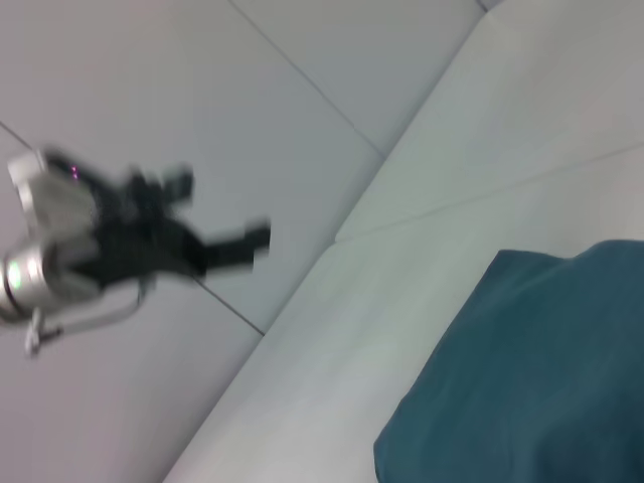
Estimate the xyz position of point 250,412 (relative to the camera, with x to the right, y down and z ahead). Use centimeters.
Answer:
(-10.1, 21.8, 79.4)

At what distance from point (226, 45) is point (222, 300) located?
1.373 ft

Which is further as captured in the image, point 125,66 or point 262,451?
point 125,66

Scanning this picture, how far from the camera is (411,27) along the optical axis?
118.4 centimetres

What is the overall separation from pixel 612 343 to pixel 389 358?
25.3 cm

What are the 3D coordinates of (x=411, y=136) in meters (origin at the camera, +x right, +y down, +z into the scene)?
(0.148, -0.192, 1.083)

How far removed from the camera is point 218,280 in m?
0.956

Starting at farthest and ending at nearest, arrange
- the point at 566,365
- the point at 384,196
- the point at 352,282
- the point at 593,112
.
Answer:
the point at 384,196 > the point at 352,282 > the point at 593,112 > the point at 566,365

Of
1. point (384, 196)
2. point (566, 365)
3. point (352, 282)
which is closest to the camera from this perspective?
point (566, 365)

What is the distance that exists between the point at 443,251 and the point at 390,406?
0.644 ft

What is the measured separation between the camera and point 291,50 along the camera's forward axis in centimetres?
106.4

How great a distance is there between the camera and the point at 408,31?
3.870 ft

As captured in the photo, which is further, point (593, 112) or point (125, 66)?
point (125, 66)

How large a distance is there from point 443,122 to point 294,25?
318 mm

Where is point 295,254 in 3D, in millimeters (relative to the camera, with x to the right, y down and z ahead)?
(-54, 16, 1021)

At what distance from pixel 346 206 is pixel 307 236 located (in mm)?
97

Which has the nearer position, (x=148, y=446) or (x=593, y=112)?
(x=593, y=112)

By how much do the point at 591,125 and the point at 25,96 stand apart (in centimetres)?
73.2

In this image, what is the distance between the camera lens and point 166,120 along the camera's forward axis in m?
0.950

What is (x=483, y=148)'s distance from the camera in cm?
77.0

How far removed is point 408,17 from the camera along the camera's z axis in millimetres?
1181

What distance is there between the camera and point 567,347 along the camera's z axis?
392 mm

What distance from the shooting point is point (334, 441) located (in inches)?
22.40
